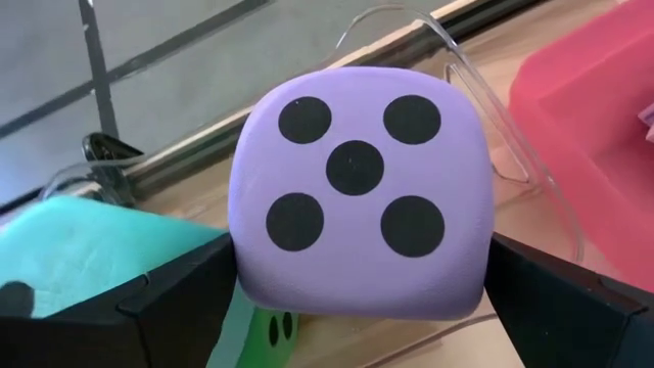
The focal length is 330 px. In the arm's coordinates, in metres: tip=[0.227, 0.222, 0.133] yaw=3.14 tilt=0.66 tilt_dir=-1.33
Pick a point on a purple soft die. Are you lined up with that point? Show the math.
Purple soft die: pixel (362, 179)
Where the gripper would land if lowered vertically: (360, 244)
Offset right in the picture ≈ 0.003 m
Offset up in the picture ≈ 0.016 m
Picture right, in the arm's axes = (cos(yaw), sin(yaw)) = (cos(3.14), sin(3.14)) = (-1.000, 0.002)
Picture up, in the arm's axes = (-sin(yaw), cos(yaw)) = (-0.002, -1.000)
Move = offset right · picture right + offset up · picture up = 0.003 · (-1.000, 0.002) + 0.016 · (-0.002, -1.000) = (-0.003, -0.016) m
Target = tip + move = (0.227, 0.222) + (-0.003, -0.016) = (0.224, 0.206) m
Length of the move = √((-0.003)² + (-0.016)²) = 0.016 m
Lined up (within 0.02 m)? 0.016 < 0.02, so yes
